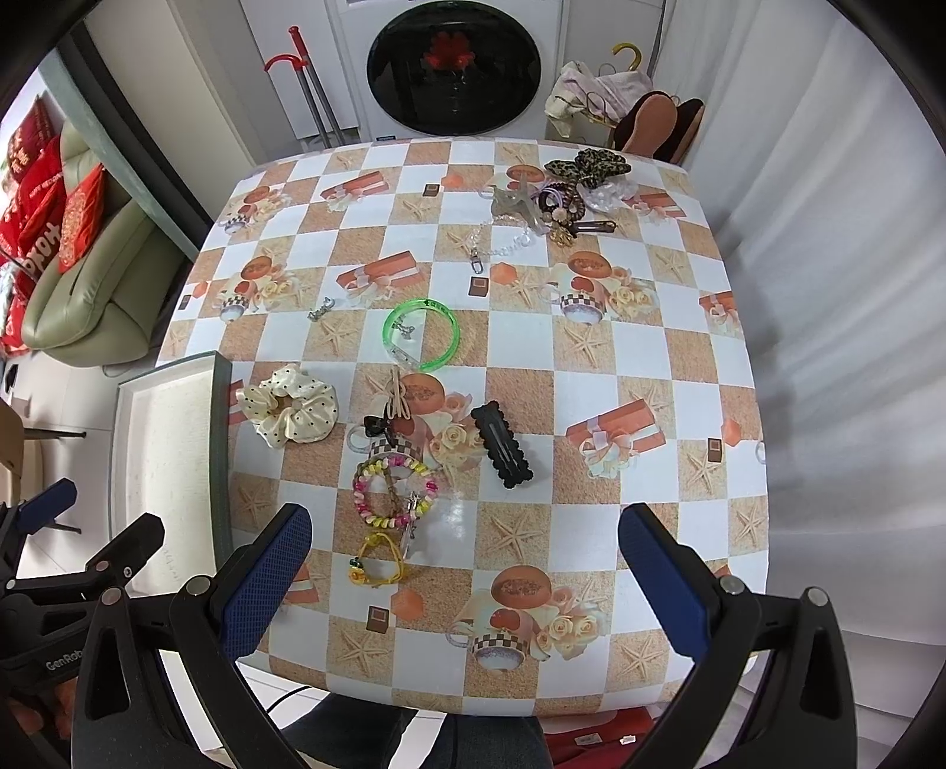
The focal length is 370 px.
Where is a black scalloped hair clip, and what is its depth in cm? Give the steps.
Location: (501, 444)
Endpoints: (481, 405), (520, 483)
Apparent size = √((520 - 481)² + (483 - 405)²) = 87 px
True size ≈ 7.9 cm
Depth = focal length · true size / apparent size = 370 · 7.9 / 87 = 33.6 cm
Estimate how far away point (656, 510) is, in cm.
30.5
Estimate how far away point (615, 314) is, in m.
0.366
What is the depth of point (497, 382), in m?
0.350
